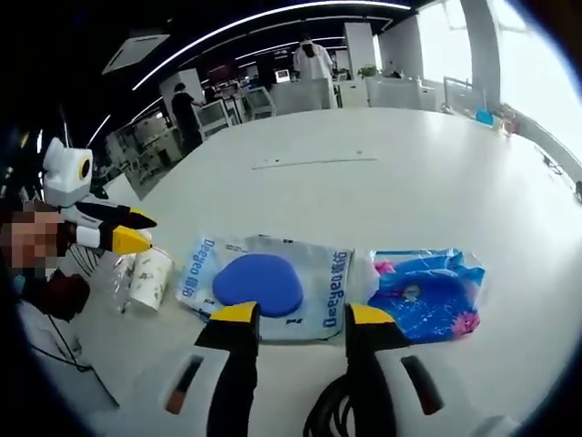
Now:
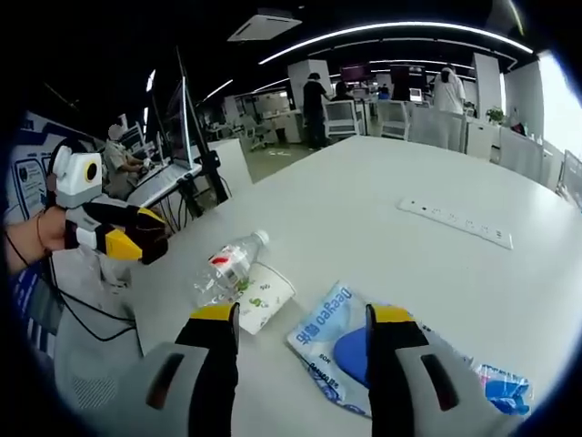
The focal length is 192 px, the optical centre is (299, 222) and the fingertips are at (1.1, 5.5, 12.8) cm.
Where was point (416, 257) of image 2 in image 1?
[272, 196]
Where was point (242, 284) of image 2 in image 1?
[132, 268]
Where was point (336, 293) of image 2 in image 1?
[200, 245]
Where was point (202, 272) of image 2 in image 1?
[111, 281]
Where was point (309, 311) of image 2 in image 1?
[183, 267]
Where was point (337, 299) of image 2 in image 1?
[203, 249]
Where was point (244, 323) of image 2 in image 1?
[140, 297]
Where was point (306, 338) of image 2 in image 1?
[190, 291]
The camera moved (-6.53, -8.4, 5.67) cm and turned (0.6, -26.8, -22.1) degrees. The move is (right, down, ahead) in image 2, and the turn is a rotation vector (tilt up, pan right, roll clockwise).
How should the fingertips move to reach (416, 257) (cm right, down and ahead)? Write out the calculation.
Match in image 1: (272, 196)
Lens distortion: too large to triangulate
Depth by eye ≈ 26.8 cm
Right of the camera ≈ 19.2 cm
Down from the camera ≈ 5.7 cm
From the fingertips = (right, down, depth) − fingertips = (19.2, 5.7, 26.8) − (1.1, 5.5, 12.8) = (18.1, 0.2, 14.0) cm
Would closing now pinch that exact spot? no
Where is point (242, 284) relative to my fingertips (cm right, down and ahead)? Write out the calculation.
Match in image 1: (132, 268)
Lens distortion: too large to triangulate
Depth by eye ≈ 22.4 cm
Right of the camera ≈ -7.0 cm
Down from the camera ≈ 7.8 cm
From the fingertips = (right, down, depth) − fingertips = (-7.0, 7.8, 22.4) − (1.1, 5.5, 12.8) = (-8.1, 2.3, 9.6) cm
Would closing now pinch that exact spot? no
